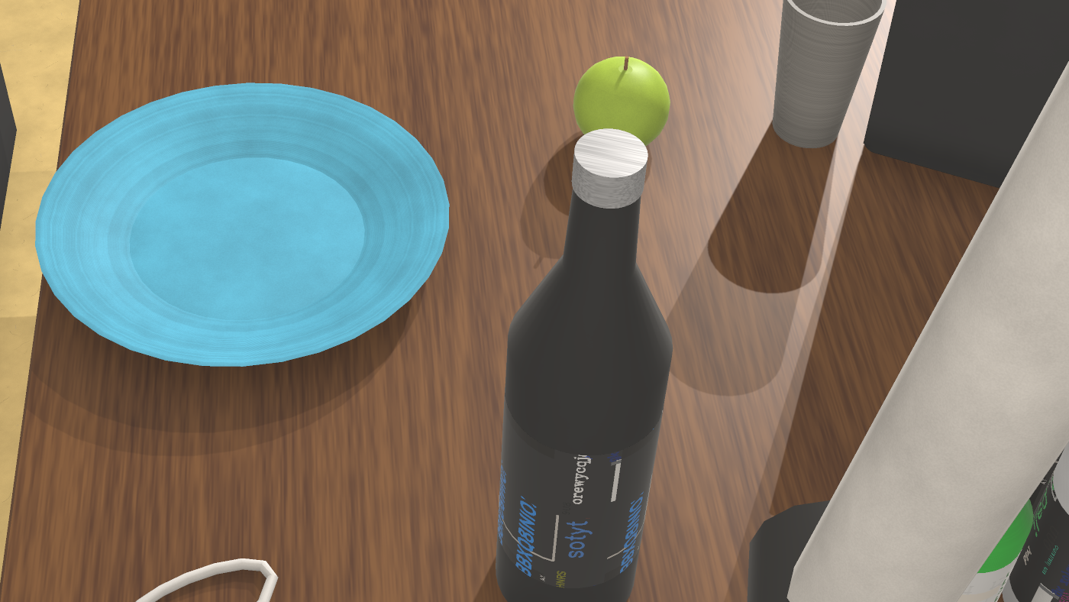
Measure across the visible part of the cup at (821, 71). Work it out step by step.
Physical size ≈ 5.5 cm
Opposite edges: (777, 68), (860, 75)
Size in the image = √((860 - 777)² + (75 - 68)²) = 83 px
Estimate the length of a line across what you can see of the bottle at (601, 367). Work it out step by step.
Physical size ≈ 7.4 cm
Opposite edges: (506, 362), (669, 371)
Size in the image = √((669 - 506)² + (371 - 362)²) = 163 px
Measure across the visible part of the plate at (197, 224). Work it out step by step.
Physical size ≈ 25.7 cm
Opposite edges: (36, 224), (448, 224)
Size in the image = 448 - 36 = 412 px
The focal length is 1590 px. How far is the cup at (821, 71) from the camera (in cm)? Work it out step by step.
Depth = focal length × physical size / size in the image = 1590 × 5.5 / 83 = 105.4 cm
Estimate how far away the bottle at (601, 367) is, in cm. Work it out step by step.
Depth = focal length × physical size / size in the image = 1590 × 7.4 / 163 = 72.2 cm
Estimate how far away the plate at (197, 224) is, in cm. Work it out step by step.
Depth = focal length × physical size / size in the image = 1590 × 25.7 / 412 = 99.2 cm
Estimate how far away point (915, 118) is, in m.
1.07
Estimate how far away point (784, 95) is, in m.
1.09
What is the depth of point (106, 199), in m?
1.03
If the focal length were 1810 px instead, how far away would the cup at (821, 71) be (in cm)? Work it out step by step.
Depth = focal length × physical size / size in the image = 1810 × 5.5 / 83 = 119.9 cm
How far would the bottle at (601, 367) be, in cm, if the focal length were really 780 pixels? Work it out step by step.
Depth = focal length × physical size / size in the image = 780 × 7.4 / 163 = 35.4 cm
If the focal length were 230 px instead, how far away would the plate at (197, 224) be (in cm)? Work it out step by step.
Depth = focal length × physical size / size in the image = 230 × 25.7 / 412 = 14.3 cm
